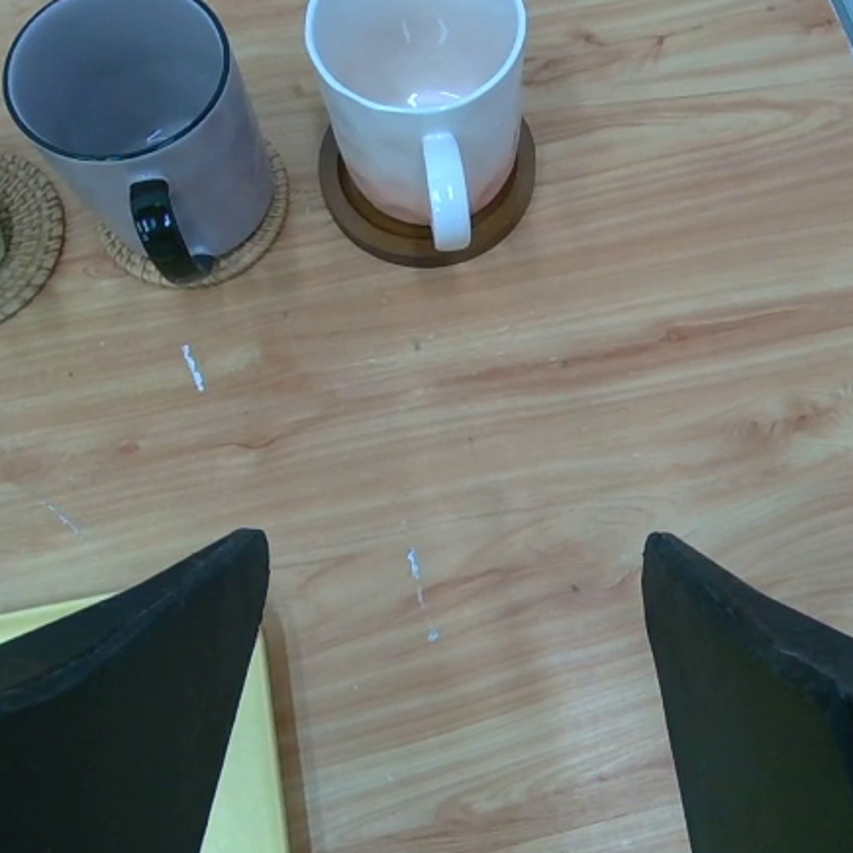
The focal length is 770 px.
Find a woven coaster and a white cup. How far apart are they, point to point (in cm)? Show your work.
Woven coaster: at (248, 253), depth ≈ 37.4 cm
White cup: at (418, 65), depth ≈ 34.1 cm
Gap in the image plane ≈ 11.6 cm
Depth gap = 37.4 − 34.1 = 3.3 cm
Straight-line distance = √(gap in the image plane² + depth gap²) = √(11.6² + 3.3²) = 12.1 cm
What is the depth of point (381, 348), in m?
0.365
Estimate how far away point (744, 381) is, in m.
0.360
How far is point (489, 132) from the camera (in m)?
0.312
